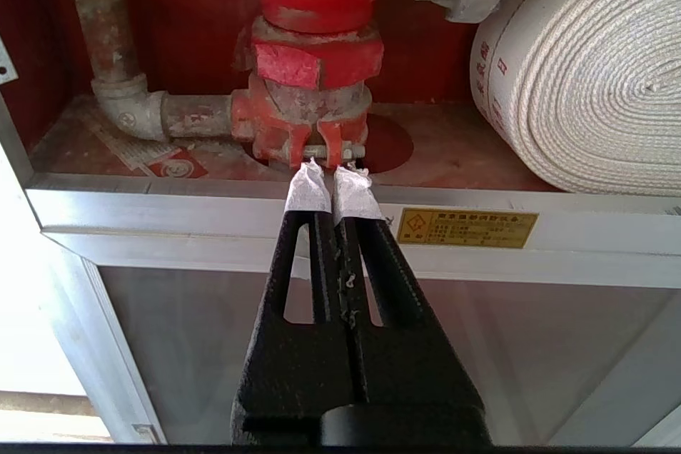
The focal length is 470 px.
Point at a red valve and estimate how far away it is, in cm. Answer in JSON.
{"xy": [315, 27], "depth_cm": 28.9}
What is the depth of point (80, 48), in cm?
42.1
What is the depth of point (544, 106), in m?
0.301
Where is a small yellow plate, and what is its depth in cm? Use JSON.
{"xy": [465, 227], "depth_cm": 32.3}
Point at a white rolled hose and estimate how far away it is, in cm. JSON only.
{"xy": [623, 69], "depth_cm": 28.8}
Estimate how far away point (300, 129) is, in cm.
33.0
